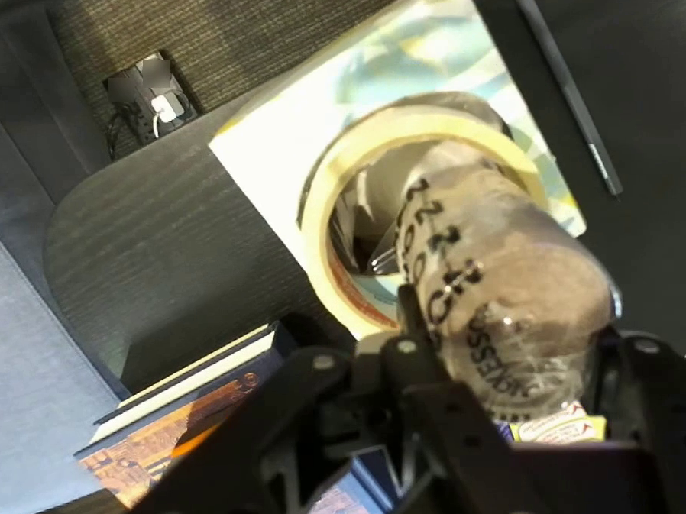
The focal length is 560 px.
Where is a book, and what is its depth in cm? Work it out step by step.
Position in the image: (127, 455)
Endpoints: (98, 479), (259, 327)
Apparent size = √((259 - 98)² + (479 - 327)²) = 221 px
Actual size ≈ 14.3 cm
Distance = focal length × actual size / apparent size = 560 × 14.3 / 221 = 36.2 cm
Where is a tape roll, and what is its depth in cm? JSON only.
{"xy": [395, 127], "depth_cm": 20.2}
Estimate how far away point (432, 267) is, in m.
0.151
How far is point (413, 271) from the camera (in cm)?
16.5
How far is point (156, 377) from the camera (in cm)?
40.7
